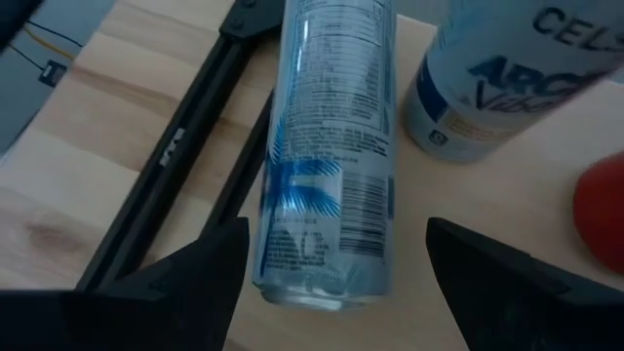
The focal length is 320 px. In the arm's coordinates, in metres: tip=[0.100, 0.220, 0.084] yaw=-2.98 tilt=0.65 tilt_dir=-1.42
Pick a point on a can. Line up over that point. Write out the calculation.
Can: pixel (328, 157)
Going straight down, the gripper lands at: (343, 233)
Gap right in the image ≈ -0.005 m
Gap up in the image ≈ 0.026 m
Image right, in the arm's axes = (cos(yaw), sin(yaw)) = (cos(-2.98), sin(-2.98)) = (-0.987, -0.161)
Image up, in the arm's axes = (-sin(yaw), cos(yaw)) = (0.161, -0.987)
Move = gap right * image right + gap up * image up = -0.005 * (-0.987, -0.161) + 0.026 * (0.161, -0.987) = (0.009, -0.025) m
Goal = tip + move = (0.100, 0.220) + (0.009, -0.025) = (0.109, 0.195) m
Length of the move = sqrt(0.009^2 + (-0.025)^2) = 0.027 m
Already lined up (within 0.02 m)? 0.027 >= 0.02, so no
